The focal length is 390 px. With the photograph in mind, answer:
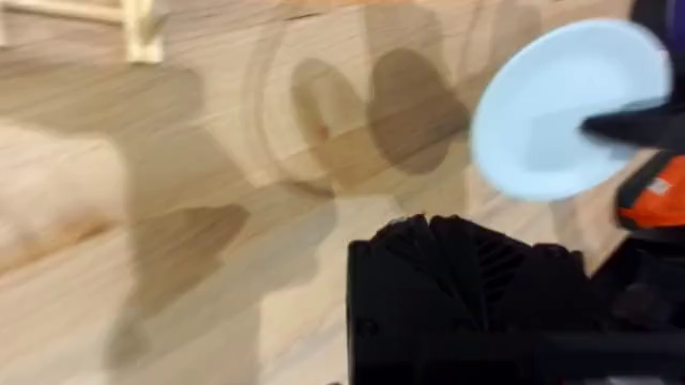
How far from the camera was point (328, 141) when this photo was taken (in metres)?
0.306

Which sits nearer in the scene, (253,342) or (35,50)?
(35,50)

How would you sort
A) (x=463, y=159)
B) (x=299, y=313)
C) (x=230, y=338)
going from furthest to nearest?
(x=463, y=159), (x=299, y=313), (x=230, y=338)

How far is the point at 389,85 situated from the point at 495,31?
16.4 cm

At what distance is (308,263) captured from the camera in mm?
309

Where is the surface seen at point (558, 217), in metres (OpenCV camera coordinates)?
(0.297, 0.029, 0.528)

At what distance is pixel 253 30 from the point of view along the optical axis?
0.261 meters

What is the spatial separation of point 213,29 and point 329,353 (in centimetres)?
26.3

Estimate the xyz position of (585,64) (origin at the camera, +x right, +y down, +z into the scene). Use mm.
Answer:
(137, -73, 217)

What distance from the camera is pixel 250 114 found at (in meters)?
0.267

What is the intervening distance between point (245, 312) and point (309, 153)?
12.7 centimetres

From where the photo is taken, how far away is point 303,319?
312mm

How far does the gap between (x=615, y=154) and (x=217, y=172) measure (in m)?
0.258

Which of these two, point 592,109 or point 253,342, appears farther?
point 253,342

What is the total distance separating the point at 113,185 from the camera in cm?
22.5

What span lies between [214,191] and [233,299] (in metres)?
0.079

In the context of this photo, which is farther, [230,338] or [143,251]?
[230,338]

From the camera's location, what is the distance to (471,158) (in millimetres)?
411

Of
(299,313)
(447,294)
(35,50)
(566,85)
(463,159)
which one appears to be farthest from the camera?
(463,159)

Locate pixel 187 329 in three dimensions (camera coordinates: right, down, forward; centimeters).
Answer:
(-10.1, 8.9, 26.0)

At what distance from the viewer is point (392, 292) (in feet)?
0.459

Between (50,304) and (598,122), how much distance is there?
331mm

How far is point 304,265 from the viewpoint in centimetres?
30.7
